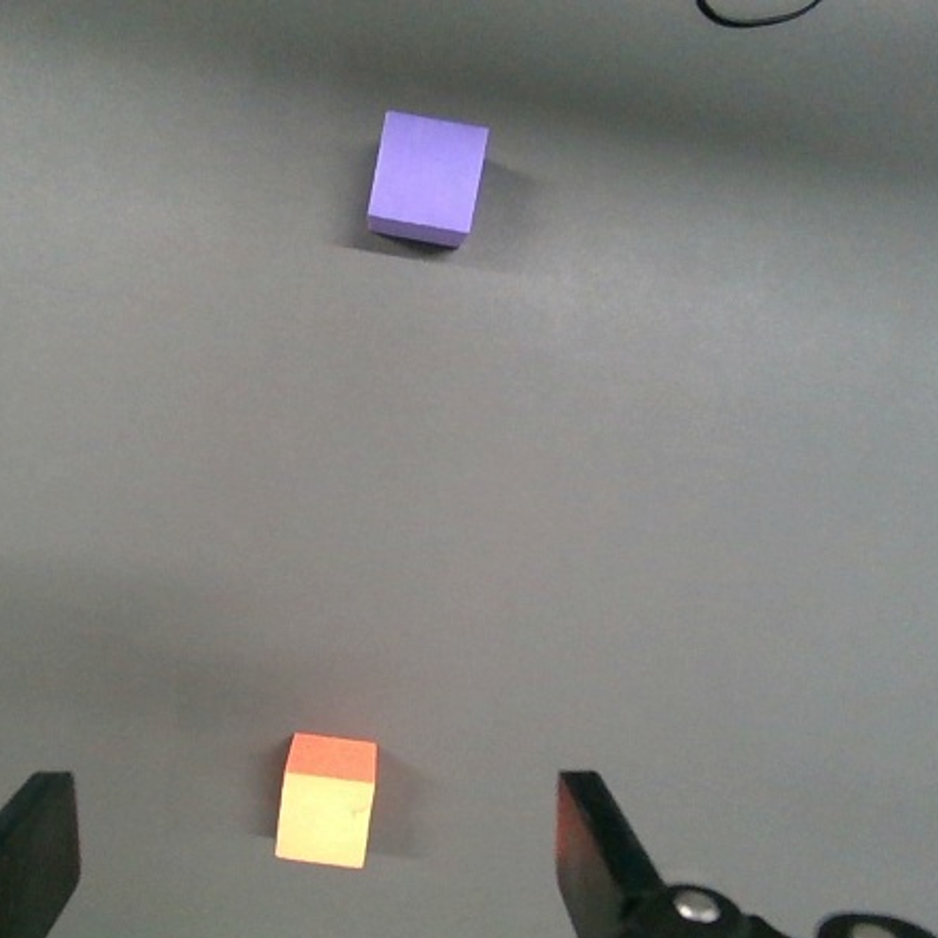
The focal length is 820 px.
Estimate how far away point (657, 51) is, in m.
0.515
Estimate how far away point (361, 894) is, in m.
0.614
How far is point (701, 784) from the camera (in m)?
0.592
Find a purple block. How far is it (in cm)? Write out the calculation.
Pixel: (426, 178)
Endpoints: (375, 170), (477, 188)
Apparent size = √((477 - 375)² + (188 - 170)²) = 104 px
Actual size ≈ 6.1 cm
Distance from the camera = focal length × actual size / apparent size = 820 × 6.1 / 104 = 48.1 cm
